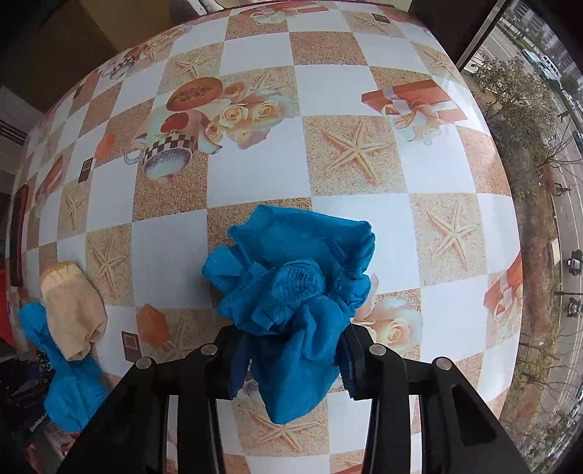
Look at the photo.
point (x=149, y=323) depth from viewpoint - 127 mm
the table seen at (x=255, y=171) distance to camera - 134 mm
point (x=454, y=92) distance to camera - 135 mm
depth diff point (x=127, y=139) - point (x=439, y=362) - 74 mm
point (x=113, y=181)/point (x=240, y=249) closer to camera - point (x=240, y=249)
